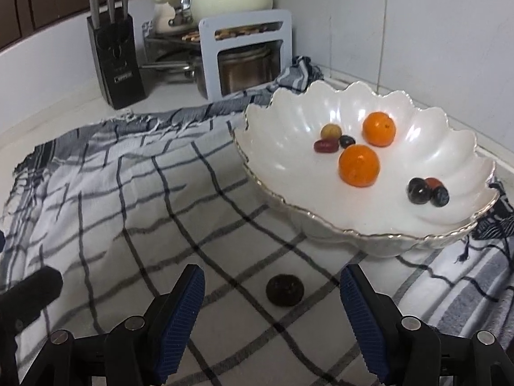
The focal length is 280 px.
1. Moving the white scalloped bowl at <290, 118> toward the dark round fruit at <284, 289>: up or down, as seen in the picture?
down
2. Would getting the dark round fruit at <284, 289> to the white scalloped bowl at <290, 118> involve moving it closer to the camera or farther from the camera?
farther
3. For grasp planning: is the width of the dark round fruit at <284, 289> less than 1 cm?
no
